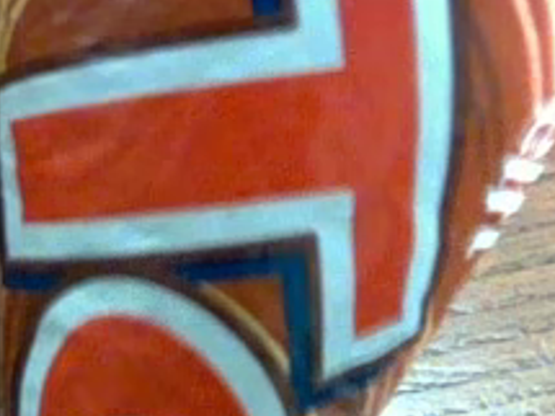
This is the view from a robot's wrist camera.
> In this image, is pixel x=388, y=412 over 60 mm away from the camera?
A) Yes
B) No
A
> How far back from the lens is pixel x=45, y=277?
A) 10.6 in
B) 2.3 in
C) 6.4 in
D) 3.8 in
B
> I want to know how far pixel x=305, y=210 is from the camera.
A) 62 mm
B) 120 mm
A
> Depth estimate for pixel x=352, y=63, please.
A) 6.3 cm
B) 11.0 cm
A
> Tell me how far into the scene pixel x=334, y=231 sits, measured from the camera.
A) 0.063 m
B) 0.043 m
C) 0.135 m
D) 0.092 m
A
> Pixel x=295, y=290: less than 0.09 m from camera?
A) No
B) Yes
B
